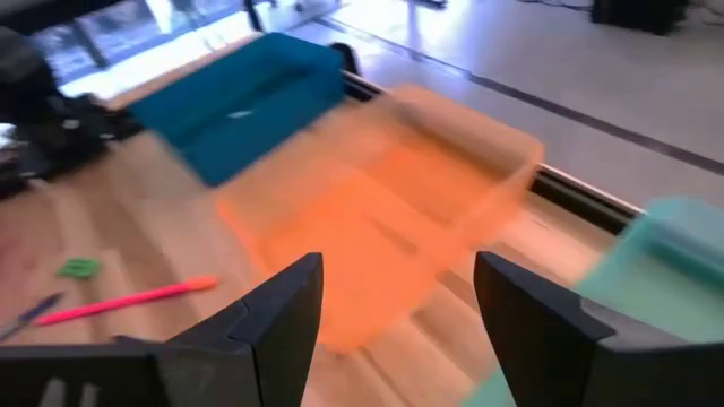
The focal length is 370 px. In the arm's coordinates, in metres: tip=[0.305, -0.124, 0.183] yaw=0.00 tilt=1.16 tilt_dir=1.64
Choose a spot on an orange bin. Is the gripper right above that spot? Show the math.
Orange bin: pixel (388, 191)
Spot straight below the gripper: below the picture
Offset right in the picture ≈ -0.020 m
Offset up in the picture ≈ 0.234 m
Picture right, in the arm's axes = (cos(yaw), sin(yaw)) = (cos(0.00), sin(0.00)) = (1.000, 0.000)
Picture up, in the arm's axes = (-sin(yaw), cos(yaw)) = (0.000, 1.000)
Move = offset right * picture right + offset up * picture up = -0.020 * (1.000, 0.000) + 0.234 * (0.000, 1.000) = (-0.020, 0.234) m
Goal = tip + move = (0.305, -0.124) + (-0.020, 0.234) = (0.285, 0.110) m
Length of the move = sqrt((-0.020)^2 + 0.234^2) = 0.235 m
Lined up (within 0.02 m)? 0.235 >= 0.02, so no
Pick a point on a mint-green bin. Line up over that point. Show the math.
Mint-green bin: pixel (654, 280)
Spot straight below the gripper: below the picture
Offset right in the picture ≈ 0.187 m
Offset up in the picture ≈ 0.098 m
Picture right, in the arm's axes = (cos(yaw), sin(yaw)) = (cos(0.00), sin(0.00)) = (1.000, 0.000)
Picture up, in the arm's axes = (-sin(yaw), cos(yaw)) = (0.000, 1.000)
Move = offset right * picture right + offset up * picture up = 0.187 * (1.000, 0.000) + 0.098 * (0.000, 1.000) = (0.187, 0.098) m
Goal = tip + move = (0.305, -0.124) + (0.187, 0.098) = (0.492, -0.026) m
Length of the move = sqrt(0.187^2 + 0.098^2) = 0.211 m
Lined up already (within 0.02 m)? 0.211 >= 0.02, so no
